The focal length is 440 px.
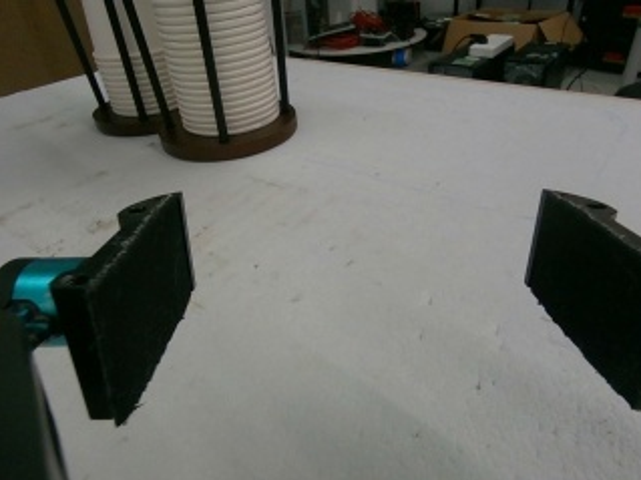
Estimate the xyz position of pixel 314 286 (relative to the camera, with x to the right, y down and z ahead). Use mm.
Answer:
(-3, 20, 194)

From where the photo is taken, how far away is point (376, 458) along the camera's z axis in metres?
0.129

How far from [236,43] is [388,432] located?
0.839ft

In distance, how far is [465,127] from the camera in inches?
12.60

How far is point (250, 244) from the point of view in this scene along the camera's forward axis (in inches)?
8.81

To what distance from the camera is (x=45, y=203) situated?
11.10 inches

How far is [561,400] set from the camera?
138 millimetres

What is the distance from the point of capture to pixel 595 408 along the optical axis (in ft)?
0.442

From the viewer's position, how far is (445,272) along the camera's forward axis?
0.193 m

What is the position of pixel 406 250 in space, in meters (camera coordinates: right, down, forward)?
(0.041, 0.005, 0.208)

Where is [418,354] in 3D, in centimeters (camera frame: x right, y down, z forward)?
(3.6, 4.2, 15.8)

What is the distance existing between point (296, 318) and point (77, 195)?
0.194 meters

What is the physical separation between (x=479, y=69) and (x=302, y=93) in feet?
3.963

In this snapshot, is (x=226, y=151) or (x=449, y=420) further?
(x=226, y=151)

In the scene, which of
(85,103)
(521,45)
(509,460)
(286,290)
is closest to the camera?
(509,460)

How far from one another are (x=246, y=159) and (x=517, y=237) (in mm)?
185

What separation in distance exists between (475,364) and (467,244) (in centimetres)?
7.1

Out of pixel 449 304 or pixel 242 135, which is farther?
pixel 242 135

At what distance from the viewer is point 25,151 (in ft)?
1.182

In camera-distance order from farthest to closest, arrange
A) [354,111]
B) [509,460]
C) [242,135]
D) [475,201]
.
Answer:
[354,111], [242,135], [475,201], [509,460]

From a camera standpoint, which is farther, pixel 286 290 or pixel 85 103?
pixel 85 103

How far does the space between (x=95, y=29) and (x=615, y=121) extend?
396 mm

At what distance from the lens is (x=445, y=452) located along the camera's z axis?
128 mm
